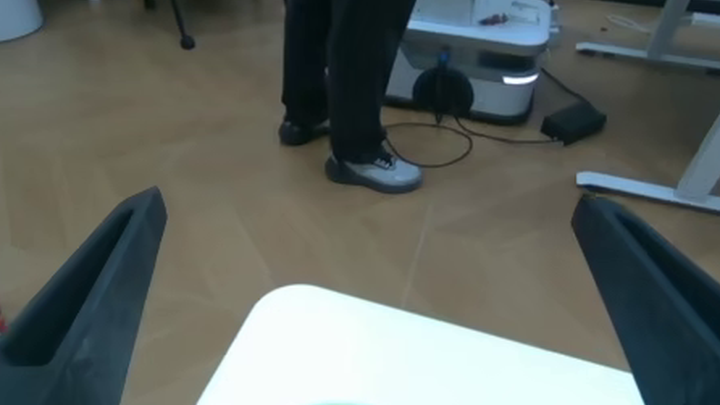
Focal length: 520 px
Tell me how far it is between the spot at pixel (493, 347) and the spot at pixel (309, 257). I need it in centimeters. Round it. Answer in a sentence.
Between the spot at pixel (493, 347) and the spot at pixel (309, 257), the distance is 104 centimetres.
From where this photo was taken, how far away is the spot at pixel (399, 112)? I need it in centimeters. Round it. Answer in a sentence.
From the viewpoint of this photo, the spot at pixel (399, 112) is 184 centimetres away.
From the camera's point of view, which is nearer: the spot at pixel (493, 347) or the spot at pixel (159, 107)? Answer in a sentence.
Out of the spot at pixel (493, 347) and the spot at pixel (159, 107), closest to the camera is the spot at pixel (493, 347).
Depth of the spot at pixel (486, 184) minus depth of the spot at pixel (577, 312)? I need it in centimeters. Round it. Answer in a sentence.
The front-to-back separation from the spot at pixel (577, 312) back to the spot at pixel (486, 184) is 35 centimetres.
Could you estimate how far the spot at pixel (480, 223) is from the camera? I need it in centimeters. Round it. Answer in a sentence.
The distance from the camera to the spot at pixel (480, 223) is 143 centimetres.
